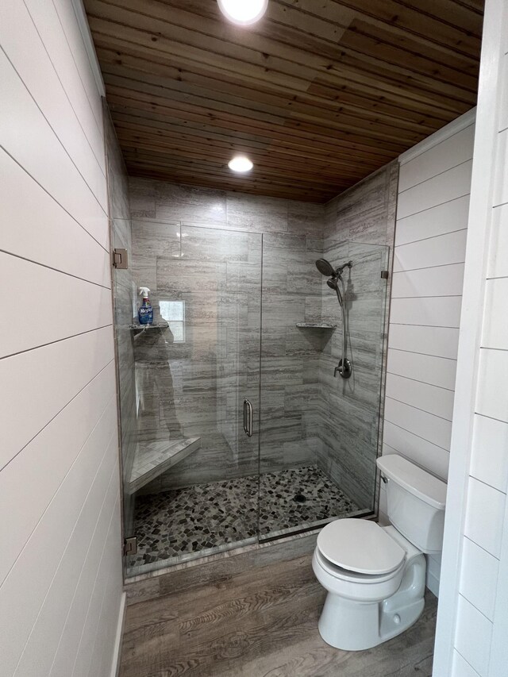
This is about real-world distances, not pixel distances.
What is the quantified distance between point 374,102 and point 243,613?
110 inches

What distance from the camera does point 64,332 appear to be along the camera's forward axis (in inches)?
27.9

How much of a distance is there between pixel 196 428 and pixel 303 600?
133 cm

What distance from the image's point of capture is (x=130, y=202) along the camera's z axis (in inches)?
86.0

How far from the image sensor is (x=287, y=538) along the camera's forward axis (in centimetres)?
188

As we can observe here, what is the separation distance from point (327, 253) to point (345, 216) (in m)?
0.34

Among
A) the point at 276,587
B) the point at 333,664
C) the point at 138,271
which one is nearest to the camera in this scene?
the point at 333,664

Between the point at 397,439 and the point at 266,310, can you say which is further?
the point at 266,310

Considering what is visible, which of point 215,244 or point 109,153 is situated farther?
point 215,244

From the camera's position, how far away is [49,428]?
60cm

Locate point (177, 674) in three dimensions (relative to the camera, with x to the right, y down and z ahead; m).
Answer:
(-0.35, 1.52, 1.24)

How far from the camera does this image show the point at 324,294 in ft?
8.19

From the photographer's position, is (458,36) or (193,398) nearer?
(458,36)

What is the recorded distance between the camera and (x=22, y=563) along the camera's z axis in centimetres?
47

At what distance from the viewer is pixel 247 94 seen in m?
1.33

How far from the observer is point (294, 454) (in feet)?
8.49

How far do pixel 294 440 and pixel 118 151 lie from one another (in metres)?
2.59

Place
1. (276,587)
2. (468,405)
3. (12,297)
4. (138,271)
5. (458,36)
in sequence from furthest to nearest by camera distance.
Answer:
(138,271) → (276,587) → (458,36) → (468,405) → (12,297)

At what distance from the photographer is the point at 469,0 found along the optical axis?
940 millimetres

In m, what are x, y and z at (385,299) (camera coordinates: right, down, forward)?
(0.97, -0.29, 2.02)

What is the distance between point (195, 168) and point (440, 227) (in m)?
1.69

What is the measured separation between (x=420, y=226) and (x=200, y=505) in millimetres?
2611

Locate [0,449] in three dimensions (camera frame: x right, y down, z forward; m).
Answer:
(-0.38, 0.16, 0.40)
